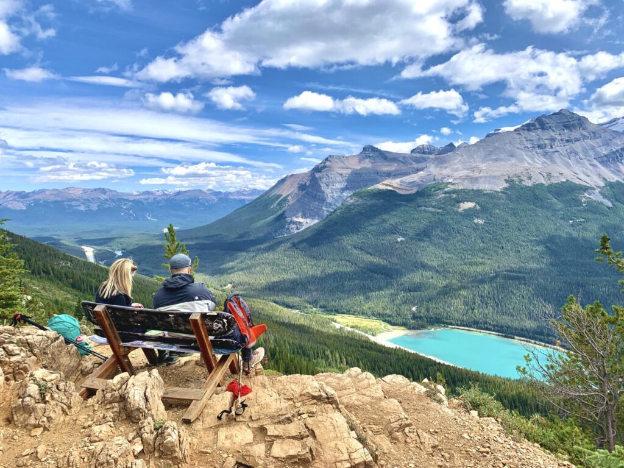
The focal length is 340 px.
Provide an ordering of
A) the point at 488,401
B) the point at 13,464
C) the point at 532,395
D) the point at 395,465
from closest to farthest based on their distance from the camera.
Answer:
the point at 13,464 → the point at 395,465 → the point at 488,401 → the point at 532,395

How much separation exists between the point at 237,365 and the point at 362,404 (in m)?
3.71

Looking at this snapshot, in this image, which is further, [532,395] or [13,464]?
[532,395]

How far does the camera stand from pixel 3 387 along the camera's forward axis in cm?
636

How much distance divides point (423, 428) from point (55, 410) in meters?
8.07

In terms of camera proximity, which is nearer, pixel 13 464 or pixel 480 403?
pixel 13 464

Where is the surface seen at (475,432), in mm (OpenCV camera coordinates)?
(4167, 5051, 8648)

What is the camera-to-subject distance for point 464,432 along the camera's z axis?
8.61 metres

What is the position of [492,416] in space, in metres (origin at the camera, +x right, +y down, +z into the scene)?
(5.90, 5.98, 11.12)

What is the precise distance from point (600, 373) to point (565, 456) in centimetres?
967

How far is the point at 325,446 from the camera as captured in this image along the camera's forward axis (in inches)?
248

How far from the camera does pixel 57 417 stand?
6.00 metres

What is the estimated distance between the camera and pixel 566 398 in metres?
18.4

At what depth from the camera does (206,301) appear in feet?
25.9

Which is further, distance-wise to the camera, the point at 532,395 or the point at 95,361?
the point at 532,395

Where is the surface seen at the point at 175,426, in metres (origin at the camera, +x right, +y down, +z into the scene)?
(-2.28, 3.22, 5.70)

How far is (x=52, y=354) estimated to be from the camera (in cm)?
775

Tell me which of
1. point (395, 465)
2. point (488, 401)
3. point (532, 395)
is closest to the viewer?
point (395, 465)

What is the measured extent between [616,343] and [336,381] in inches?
585

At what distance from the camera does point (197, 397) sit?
6707mm

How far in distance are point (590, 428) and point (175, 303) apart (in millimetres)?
23862

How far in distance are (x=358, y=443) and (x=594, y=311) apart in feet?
56.9

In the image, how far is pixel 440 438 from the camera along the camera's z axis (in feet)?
27.3
